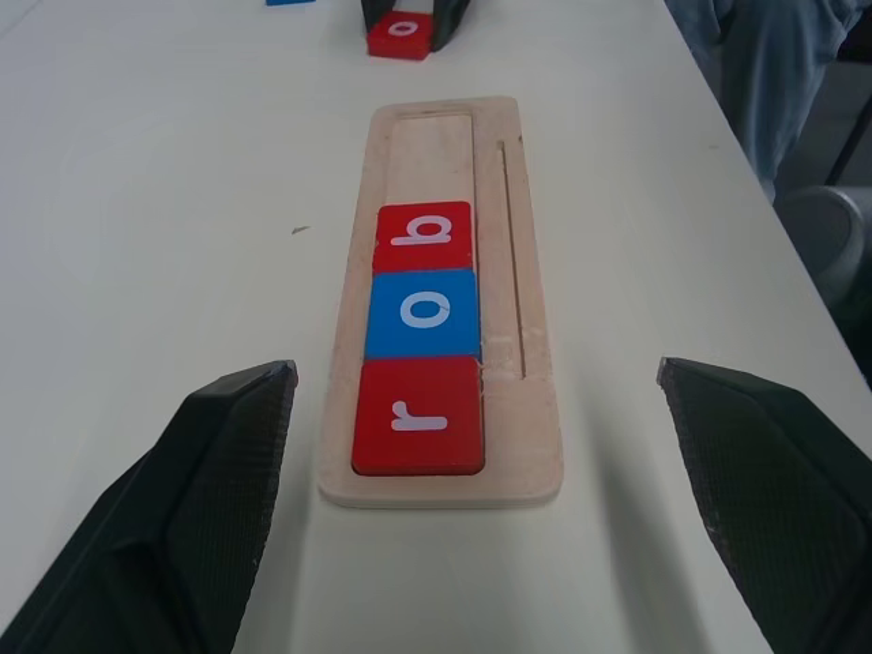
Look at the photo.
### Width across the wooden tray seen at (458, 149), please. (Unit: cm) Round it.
About 5 cm

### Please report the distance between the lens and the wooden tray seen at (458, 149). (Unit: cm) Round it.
About 19 cm

